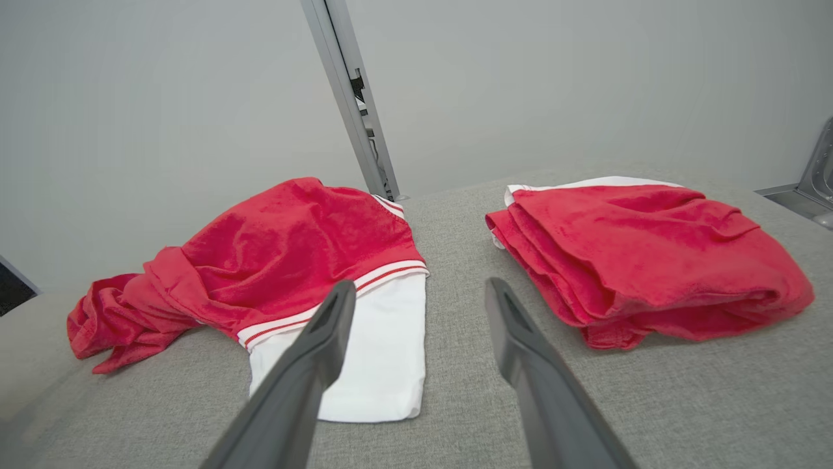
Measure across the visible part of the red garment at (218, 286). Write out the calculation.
True size ≈ 29.2 cm
Edges: (73, 350), (401, 207)
Size in pixels = √((401 − 73)² + (350 − 207)²) = 358 px
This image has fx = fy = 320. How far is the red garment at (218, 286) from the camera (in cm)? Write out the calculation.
Depth = focal length × true size ÷ size in pixels = 320 × 29.2 ÷ 358 = 26.1 cm
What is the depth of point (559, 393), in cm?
6.4
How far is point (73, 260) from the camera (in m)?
0.772
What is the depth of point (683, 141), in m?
0.643
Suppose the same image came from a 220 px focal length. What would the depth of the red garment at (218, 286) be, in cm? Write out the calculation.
Depth = focal length × true size ÷ size in pixels = 220 × 29.2 ÷ 358 = 17.9 cm
